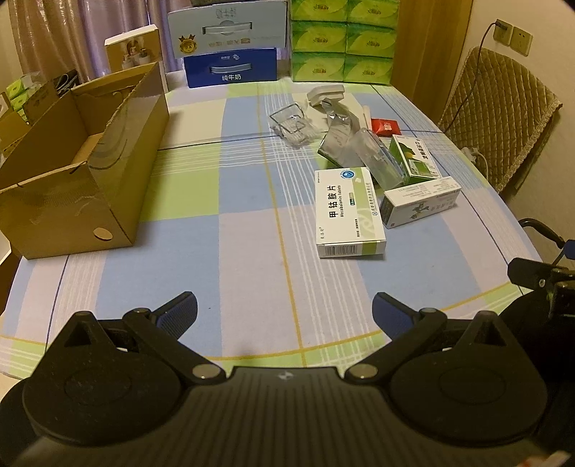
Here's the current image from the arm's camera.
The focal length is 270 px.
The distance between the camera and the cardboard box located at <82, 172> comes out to eight inches.
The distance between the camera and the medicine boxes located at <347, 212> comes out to eleven inches.
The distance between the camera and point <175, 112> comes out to twenty inches.
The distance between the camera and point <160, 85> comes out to sixteen inches.
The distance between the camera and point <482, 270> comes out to eleven inches.
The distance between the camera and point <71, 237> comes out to ten inches.
